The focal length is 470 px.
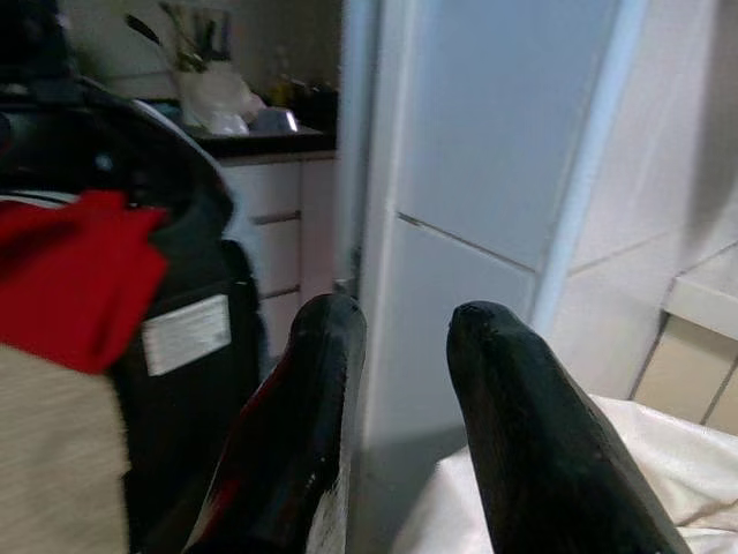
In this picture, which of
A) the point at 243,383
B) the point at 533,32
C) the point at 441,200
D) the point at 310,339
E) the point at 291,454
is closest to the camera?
the point at 291,454

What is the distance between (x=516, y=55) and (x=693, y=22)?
9.2 cm

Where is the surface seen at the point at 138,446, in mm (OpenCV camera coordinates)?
(-179, 139, 366)

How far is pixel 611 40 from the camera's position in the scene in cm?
22.2

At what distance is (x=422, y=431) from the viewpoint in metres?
0.386

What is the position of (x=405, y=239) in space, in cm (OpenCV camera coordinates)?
(3.0, -2.4, 35.4)

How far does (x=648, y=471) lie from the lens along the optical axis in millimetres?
311

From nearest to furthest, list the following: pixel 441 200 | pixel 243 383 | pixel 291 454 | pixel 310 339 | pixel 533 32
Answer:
pixel 291 454
pixel 310 339
pixel 533 32
pixel 441 200
pixel 243 383

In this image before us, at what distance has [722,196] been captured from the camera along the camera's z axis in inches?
16.97

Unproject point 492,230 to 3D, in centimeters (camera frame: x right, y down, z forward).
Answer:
(8.1, -2.6, 29.4)

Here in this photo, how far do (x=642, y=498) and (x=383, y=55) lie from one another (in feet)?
1.043

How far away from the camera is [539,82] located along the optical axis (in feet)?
0.827

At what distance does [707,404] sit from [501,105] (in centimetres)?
36.1

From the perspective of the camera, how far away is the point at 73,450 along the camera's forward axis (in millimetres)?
328

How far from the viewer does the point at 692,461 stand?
12.05 inches

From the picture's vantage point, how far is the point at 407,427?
0.399 meters

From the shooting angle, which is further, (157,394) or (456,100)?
(157,394)

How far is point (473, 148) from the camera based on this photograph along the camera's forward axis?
291 millimetres

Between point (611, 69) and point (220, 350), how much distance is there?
344mm

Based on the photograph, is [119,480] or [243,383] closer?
[119,480]

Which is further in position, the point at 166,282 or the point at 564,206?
the point at 166,282

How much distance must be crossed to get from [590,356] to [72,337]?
372mm

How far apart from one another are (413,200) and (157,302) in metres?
0.202
